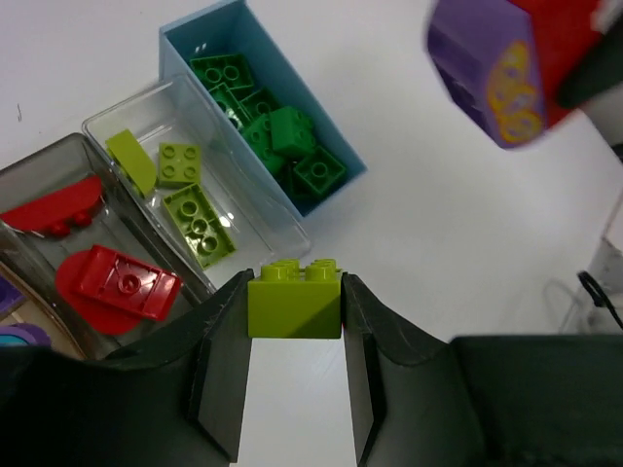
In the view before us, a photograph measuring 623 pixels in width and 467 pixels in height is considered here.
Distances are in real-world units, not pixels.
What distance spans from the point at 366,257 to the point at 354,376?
28.5cm

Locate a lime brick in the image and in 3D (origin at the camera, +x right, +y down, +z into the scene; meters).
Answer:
(294, 309), at (-0.007, 0.026, 0.129)

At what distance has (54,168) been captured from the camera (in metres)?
0.246

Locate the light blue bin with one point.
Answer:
(336,190)

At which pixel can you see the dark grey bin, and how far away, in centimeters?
(39, 164), 23.5 centimeters

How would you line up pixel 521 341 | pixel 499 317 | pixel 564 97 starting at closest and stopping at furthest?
pixel 521 341, pixel 564 97, pixel 499 317

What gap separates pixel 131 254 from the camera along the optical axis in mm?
296

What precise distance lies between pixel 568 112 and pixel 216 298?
0.446 feet

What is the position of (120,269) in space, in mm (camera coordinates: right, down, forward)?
(-126, 23, 244)

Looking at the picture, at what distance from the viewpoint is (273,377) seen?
32.6cm

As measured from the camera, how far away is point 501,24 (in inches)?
4.18

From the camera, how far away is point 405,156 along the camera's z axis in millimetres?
419

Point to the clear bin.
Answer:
[122,105]

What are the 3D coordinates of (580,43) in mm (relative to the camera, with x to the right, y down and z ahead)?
(81, -58, 115)

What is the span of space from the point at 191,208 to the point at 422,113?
286mm

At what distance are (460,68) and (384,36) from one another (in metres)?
0.359

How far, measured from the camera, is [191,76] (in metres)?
0.266

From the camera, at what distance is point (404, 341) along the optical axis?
8.0 centimetres

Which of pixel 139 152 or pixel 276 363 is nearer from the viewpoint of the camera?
pixel 139 152

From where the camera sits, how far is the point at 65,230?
0.267 metres

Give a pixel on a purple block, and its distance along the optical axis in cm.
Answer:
(487,73), 11.1 cm

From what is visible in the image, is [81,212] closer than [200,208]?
Yes
